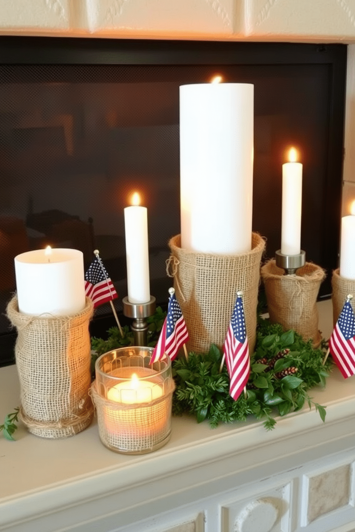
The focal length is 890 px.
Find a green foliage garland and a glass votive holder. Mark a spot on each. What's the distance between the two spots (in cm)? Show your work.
Green foliage garland: at (260, 383), depth ≈ 101.5 cm
Glass votive holder: at (134, 400), depth ≈ 95.8 cm
Gap across the image ≈ 14.2 cm
Depth gap = 101.5 − 95.8 = 5.7 cm
Straight-line distance = √(gap across the image² + depth gap²) = √(14.2² + 5.7²) = 15.3 cm
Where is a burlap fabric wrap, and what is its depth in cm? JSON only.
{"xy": [53, 370], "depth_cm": 97.8}
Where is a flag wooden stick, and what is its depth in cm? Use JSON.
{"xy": [111, 300], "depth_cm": 112.8}
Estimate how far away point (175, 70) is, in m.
1.187
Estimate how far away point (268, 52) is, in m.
1.228
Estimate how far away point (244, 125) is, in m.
1.014
